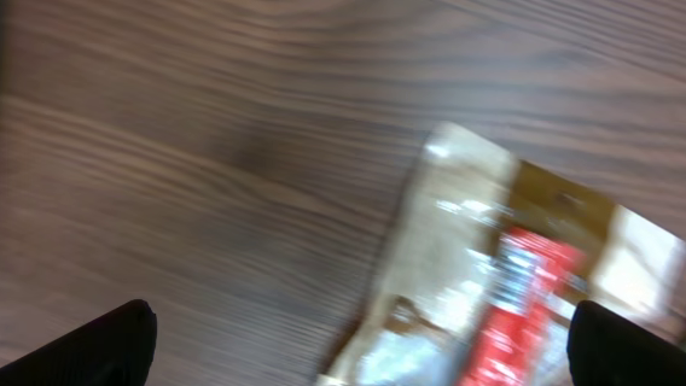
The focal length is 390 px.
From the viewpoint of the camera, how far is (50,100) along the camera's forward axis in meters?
0.24

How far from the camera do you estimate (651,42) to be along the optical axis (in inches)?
8.00

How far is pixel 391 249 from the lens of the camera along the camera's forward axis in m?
0.24

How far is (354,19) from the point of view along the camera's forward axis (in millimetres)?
215

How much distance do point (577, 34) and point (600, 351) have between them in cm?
18.9

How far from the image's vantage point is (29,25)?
9.07 inches

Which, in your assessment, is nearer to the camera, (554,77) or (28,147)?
(554,77)

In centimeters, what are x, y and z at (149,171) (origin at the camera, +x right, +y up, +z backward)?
(-11.7, 1.3, -24.1)

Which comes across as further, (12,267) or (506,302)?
(12,267)

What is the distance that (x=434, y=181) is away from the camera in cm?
22.7

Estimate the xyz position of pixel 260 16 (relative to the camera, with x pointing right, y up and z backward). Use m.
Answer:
(-0.046, 0.099, -0.219)

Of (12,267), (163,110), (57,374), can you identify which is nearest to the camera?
(57,374)

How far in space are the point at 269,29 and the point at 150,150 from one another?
0.333ft

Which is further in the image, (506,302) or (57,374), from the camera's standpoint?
(506,302)

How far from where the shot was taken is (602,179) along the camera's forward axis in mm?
219

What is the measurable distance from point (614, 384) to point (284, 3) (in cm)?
21.9

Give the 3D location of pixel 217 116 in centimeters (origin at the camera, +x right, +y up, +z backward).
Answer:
(-7.3, 4.5, -23.1)

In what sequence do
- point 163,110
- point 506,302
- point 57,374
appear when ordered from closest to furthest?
1. point 57,374
2. point 506,302
3. point 163,110

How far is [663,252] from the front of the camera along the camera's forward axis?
0.22 metres

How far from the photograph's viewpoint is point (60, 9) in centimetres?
22.7

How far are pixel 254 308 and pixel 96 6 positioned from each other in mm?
201

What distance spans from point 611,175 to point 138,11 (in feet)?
0.94

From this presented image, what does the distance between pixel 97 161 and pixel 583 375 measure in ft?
0.86
